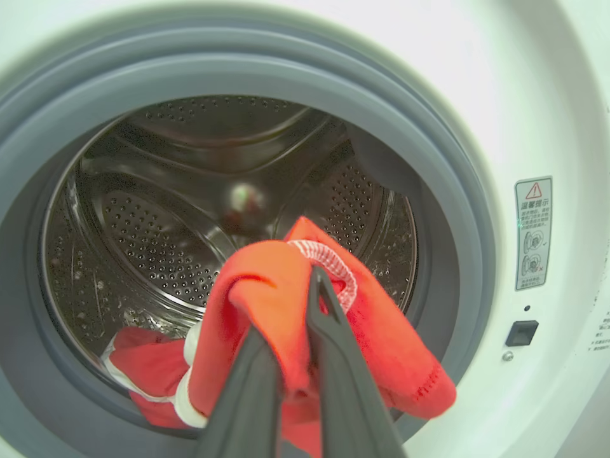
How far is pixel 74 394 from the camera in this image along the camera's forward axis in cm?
22.7

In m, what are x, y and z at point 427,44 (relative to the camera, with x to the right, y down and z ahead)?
(0.058, -0.087, 0.148)

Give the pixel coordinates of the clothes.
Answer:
(271, 279)

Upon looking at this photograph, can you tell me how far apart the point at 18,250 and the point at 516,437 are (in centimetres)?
40.3

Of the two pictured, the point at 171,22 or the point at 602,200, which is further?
the point at 602,200

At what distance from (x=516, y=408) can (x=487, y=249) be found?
0.543 feet

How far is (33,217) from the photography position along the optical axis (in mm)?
198

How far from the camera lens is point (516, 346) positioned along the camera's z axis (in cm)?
23.7

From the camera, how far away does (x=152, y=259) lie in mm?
531

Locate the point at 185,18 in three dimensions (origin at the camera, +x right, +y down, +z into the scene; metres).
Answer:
(-0.048, -0.084, 0.127)

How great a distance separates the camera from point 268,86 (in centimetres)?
14.0

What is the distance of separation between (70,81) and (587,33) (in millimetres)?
234

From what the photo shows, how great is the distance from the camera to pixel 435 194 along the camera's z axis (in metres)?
0.178

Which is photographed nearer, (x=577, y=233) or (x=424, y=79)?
(x=424, y=79)

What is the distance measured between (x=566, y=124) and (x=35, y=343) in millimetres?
366

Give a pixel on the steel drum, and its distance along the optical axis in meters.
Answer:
(155, 229), 0.516 meters

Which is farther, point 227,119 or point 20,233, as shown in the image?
point 227,119

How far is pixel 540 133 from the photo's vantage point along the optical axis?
0.176 metres

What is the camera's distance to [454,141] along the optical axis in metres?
0.164
